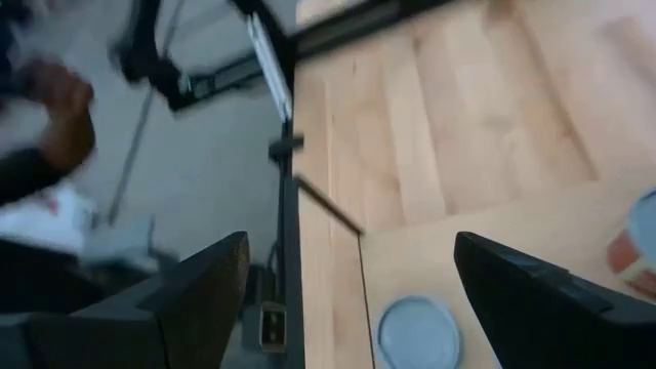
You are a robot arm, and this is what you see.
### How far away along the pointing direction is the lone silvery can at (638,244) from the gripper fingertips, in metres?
0.077 metres

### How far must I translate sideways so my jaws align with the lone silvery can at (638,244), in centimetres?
17.6 centimetres right

